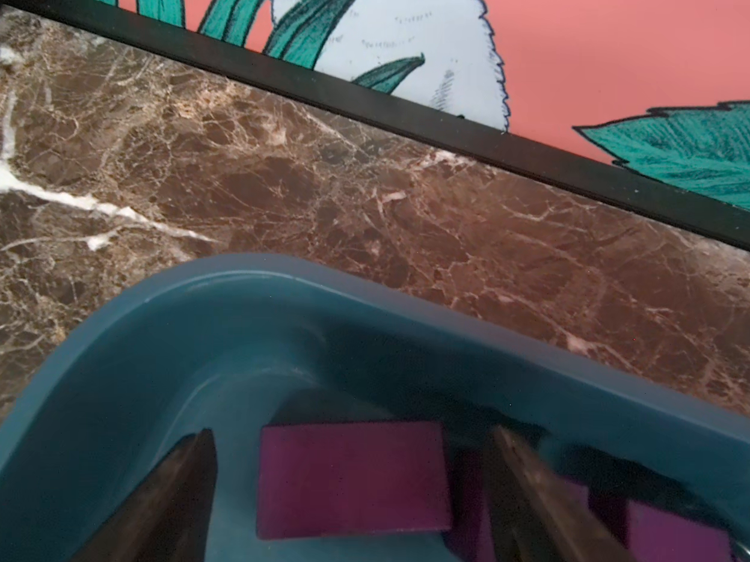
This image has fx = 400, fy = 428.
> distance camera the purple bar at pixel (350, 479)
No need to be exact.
Roughly 5 in.
